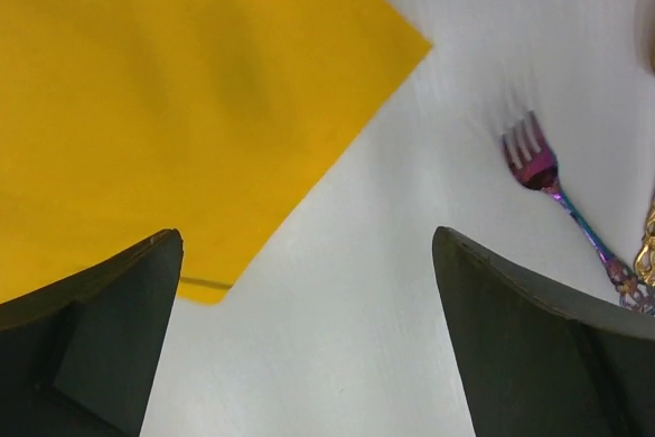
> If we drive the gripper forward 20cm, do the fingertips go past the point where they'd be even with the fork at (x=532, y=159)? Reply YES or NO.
YES
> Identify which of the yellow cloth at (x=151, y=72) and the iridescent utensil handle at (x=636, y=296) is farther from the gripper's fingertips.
iridescent utensil handle
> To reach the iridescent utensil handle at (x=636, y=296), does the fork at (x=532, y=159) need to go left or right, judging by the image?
right
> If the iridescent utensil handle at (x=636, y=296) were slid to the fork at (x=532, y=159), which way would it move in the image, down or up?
up
